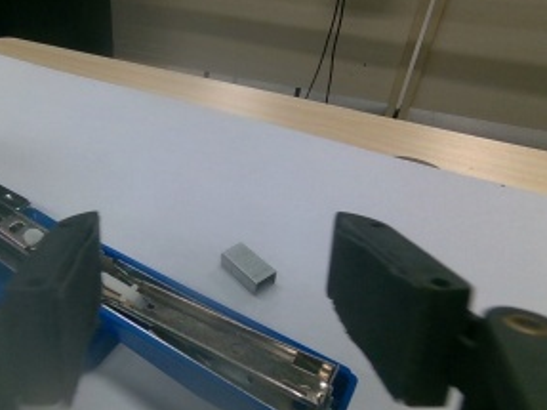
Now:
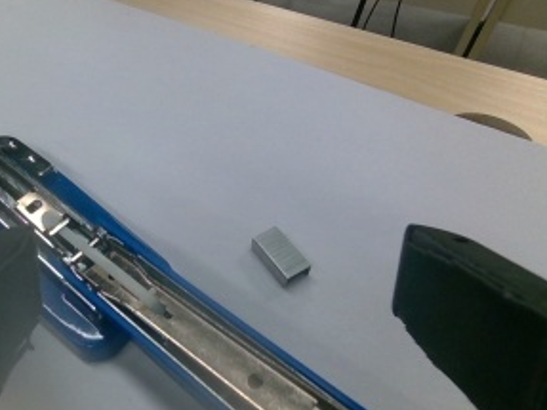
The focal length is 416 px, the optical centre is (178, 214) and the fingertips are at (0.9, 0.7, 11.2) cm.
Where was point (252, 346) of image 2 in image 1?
[232, 320]
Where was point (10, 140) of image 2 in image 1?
out of view
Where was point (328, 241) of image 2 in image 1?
[289, 253]
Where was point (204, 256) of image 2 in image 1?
[178, 274]
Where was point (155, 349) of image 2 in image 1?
[143, 336]
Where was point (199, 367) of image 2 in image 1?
[184, 343]
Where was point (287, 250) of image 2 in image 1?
[253, 260]
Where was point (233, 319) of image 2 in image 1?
[212, 303]
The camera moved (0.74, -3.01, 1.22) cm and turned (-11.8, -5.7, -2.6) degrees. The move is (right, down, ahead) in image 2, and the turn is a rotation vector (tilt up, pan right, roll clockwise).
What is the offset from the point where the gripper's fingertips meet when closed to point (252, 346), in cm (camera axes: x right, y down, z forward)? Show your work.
Same point in image 1: (232, 320)
Lens distortion: small
Without the rotation = (232, 320) rotated by (11.8, 5.7, 2.6) degrees = (270, 236)
Shift in y = 236 - 346 = -110 px
Pixels from centre = 236 - 214 = 22 px
Depth = (focal length * move down - pixels from centre * move ahead) / shift = (416 * (-3.01) - 22 * 1.22) / (-110) = (-1252.16 - 26.84) / (-110) = -1279 / (-110) = 11.6 cm
Right of the camera = (x - centre x) * depth / focal length = (252 - 178) * 11.6 / 416 = 2.1 cm
Down from the camera = (y - centre y) * depth / focal length = (346 - 214) * 11.6 / 416 = 3.7 cm
From the fingertips = (right, down, depth) - fingertips = (2.1, 3.7, 11.6) - (0.9, 0.7, 11.2) = (1.2, 3.0, 0.4) cm
Between the fingers? no
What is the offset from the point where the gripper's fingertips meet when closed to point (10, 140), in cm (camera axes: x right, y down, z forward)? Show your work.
Same point in image 1: out of view, so can't triangulate
Depth by eye ~ 21.5 cm
Right of the camera = (x - centre x) * depth / focal length = (10 - 178) * 21.5 / 416 = -8.7 cm
Down from the camera = (y - centre y) * depth / focal length = (140 - 214) * 21.5 / 416 = -3.8 cm
From the fingertips = (right, down, depth) - fingertips = (-8.7, -3.8, 21.5) - (0.9, 0.7, 11.2) = (-9.6, -4.5, 10.3) cm
Between the fingers? no
